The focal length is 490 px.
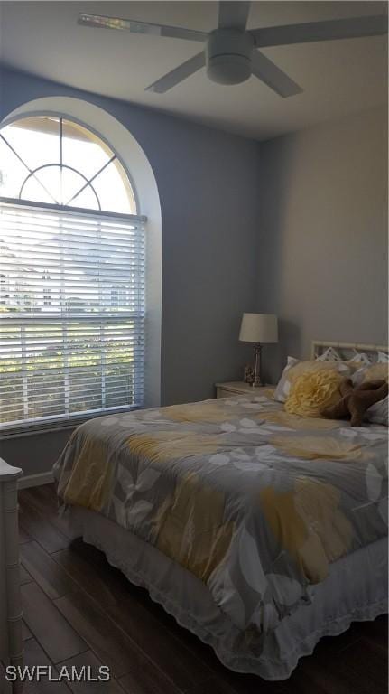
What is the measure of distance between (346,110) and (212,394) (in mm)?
2531

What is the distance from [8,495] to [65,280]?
2244 millimetres

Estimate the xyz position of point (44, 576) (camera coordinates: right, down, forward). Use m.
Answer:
(-0.75, 1.15, 2.43)

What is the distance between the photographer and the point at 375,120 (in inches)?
140

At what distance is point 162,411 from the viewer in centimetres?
303

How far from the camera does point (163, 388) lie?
4.07m

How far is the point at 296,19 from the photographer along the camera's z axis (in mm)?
2471

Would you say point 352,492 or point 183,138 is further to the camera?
point 183,138

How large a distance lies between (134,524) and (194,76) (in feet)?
8.82

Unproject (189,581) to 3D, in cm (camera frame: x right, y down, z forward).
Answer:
(-2, 98, 203)

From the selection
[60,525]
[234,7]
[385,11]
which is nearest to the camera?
[234,7]

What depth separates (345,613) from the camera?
2.04 meters

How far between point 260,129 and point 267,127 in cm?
7

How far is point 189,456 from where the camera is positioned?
2.19 meters

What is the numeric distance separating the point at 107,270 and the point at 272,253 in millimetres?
1538

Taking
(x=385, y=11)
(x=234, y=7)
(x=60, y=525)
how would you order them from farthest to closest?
(x=60, y=525)
(x=385, y=11)
(x=234, y=7)

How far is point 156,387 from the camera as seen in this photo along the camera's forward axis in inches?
161

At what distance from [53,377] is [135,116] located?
2.09 meters

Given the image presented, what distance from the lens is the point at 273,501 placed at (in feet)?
5.94

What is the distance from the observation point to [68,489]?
267cm

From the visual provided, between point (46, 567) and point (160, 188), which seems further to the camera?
point (160, 188)

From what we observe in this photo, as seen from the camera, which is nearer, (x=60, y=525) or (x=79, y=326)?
(x=60, y=525)

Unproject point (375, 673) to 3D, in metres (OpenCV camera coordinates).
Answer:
(0.68, 1.23, 1.83)
